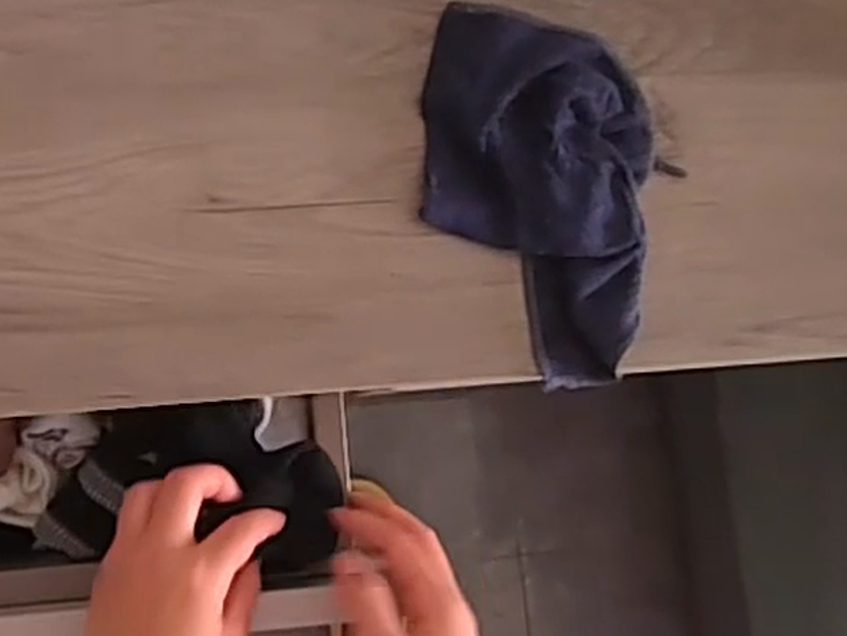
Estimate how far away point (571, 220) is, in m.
0.492
